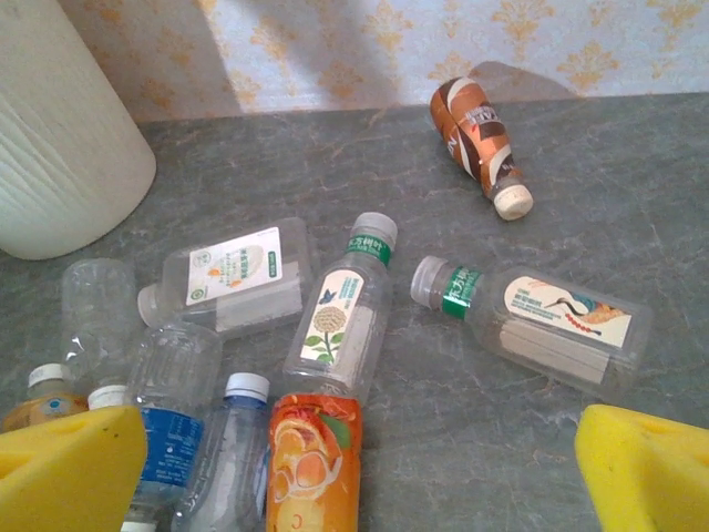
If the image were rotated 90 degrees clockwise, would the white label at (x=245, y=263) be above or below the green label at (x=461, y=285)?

above

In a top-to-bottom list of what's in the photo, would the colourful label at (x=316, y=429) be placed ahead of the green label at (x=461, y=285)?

no

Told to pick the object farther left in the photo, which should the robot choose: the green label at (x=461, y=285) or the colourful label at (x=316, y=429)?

the colourful label

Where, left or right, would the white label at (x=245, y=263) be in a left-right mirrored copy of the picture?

right

